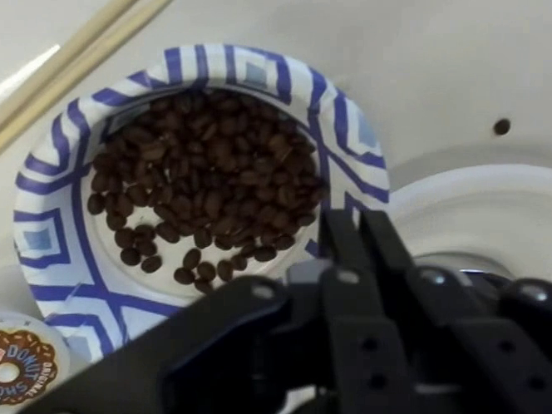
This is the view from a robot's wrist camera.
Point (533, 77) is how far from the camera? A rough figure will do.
~29 centimeters.
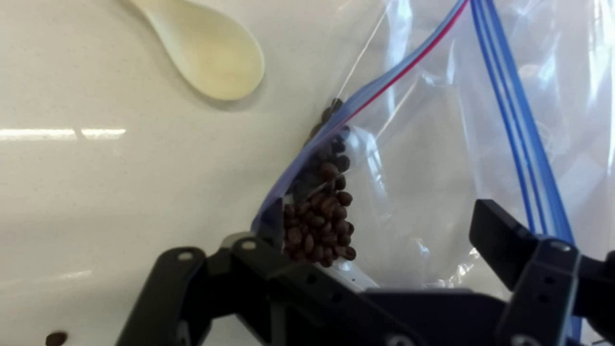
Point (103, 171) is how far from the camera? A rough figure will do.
~16 centimeters.
